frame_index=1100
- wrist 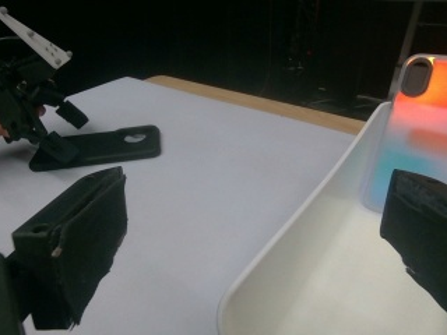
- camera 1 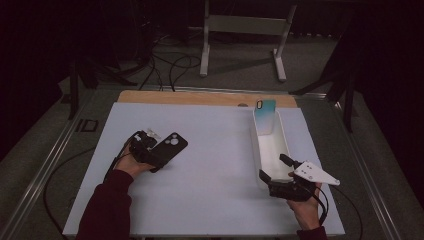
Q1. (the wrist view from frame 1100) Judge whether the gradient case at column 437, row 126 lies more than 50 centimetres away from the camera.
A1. Nope

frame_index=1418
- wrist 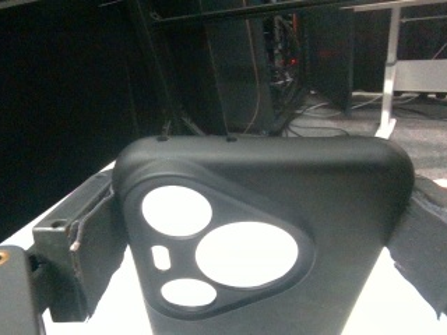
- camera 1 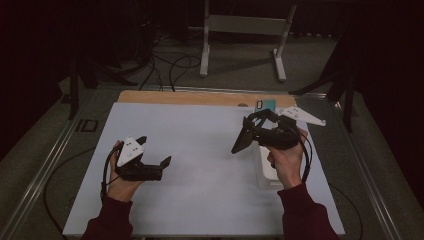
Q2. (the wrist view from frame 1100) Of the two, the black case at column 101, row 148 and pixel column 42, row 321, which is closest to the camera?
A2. Pixel column 42, row 321

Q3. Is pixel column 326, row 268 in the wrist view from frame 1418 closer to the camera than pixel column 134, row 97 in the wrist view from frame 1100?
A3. Yep

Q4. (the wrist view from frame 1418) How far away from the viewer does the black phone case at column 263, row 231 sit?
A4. 8.1 centimetres

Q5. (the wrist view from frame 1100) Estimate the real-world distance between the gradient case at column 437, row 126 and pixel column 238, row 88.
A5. 147.2 centimetres

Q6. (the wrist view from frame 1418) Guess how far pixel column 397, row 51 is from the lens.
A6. 150.0 centimetres

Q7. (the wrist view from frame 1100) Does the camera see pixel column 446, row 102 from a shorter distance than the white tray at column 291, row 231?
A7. Nope

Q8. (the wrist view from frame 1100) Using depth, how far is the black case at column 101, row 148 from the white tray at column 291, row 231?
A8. 31.8 centimetres

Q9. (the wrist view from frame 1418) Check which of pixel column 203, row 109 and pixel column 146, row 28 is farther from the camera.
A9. Pixel column 203, row 109

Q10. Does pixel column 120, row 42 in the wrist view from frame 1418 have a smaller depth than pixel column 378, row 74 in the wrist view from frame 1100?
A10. Yep

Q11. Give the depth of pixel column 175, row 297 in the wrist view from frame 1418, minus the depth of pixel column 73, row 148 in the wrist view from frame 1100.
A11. -27.0 centimetres

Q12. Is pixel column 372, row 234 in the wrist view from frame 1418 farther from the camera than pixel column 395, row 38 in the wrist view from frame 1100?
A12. Nope

